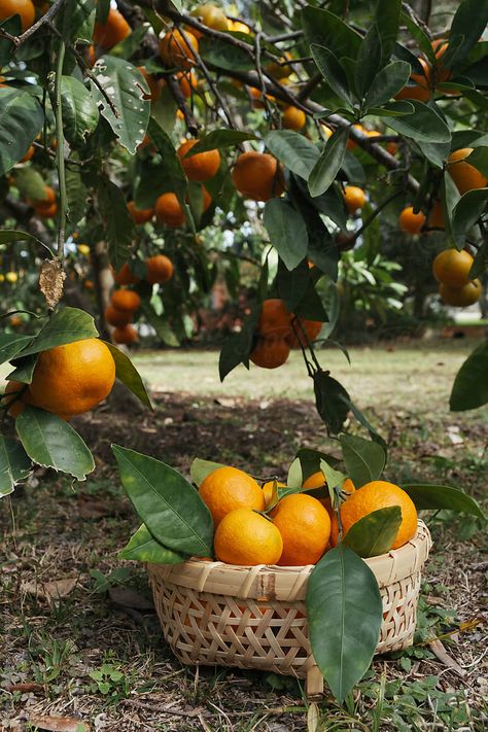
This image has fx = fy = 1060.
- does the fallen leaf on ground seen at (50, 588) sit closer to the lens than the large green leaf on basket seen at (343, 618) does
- no
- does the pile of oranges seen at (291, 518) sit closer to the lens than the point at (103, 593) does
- yes
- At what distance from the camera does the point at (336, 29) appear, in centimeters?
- ~101.5 cm
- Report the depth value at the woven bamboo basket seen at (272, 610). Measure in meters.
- ~0.904 m
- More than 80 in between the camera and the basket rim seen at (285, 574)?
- no
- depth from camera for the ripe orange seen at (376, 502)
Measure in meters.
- ~0.947 m
